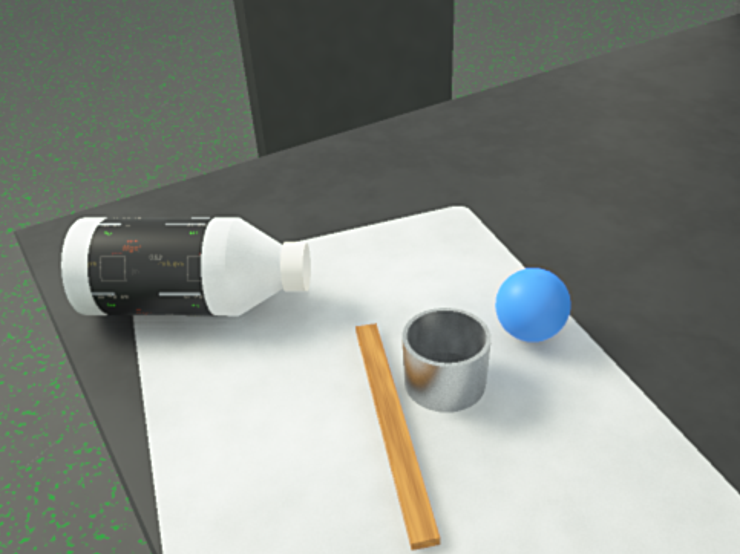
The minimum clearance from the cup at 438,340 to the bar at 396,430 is 0.6 cm.
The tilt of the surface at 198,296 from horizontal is 90°.
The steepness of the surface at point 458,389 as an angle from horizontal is 89°.
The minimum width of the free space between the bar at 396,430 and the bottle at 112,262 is 3.7 cm.
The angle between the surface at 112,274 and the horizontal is 63°.
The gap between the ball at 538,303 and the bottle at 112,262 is 11.3 cm.
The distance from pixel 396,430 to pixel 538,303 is 10.5 cm.
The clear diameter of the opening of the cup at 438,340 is 4.1 cm.
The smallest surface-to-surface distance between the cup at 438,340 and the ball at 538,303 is 2.1 cm.
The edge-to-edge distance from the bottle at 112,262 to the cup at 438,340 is 7.5 cm.
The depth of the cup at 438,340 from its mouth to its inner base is 3.1 cm.
